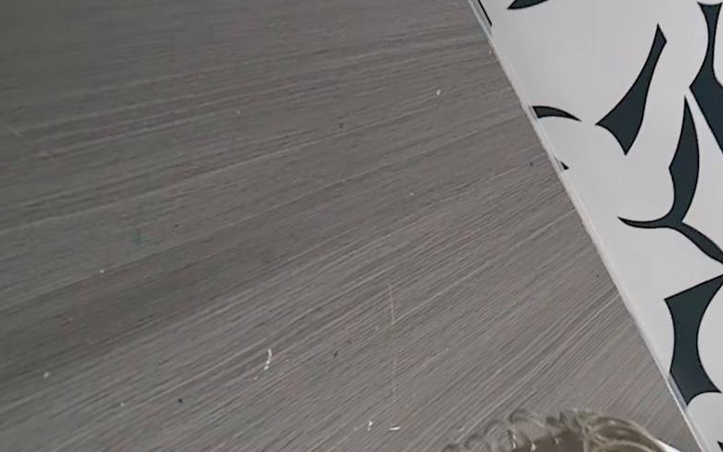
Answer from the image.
Which lies at the greater depth: the spot at column 146, row 287 or the spot at column 424, row 140?

spot at column 424, row 140

distance from camera to the spot at column 721, row 308, in cm? Leave out the unit.

55.2

farther from camera: the spot at column 442, row 99 or the spot at column 29, row 384?

spot at column 442, row 99

The spot at column 472, row 261: how much farther than the spot at column 282, row 351, in cm? Leave out the unit.

9.5

If you measured straight from the spot at column 721, row 308 to the spot at column 424, row 140 with a ruler, what would you get, in cm? Leave out the unit.

33.2

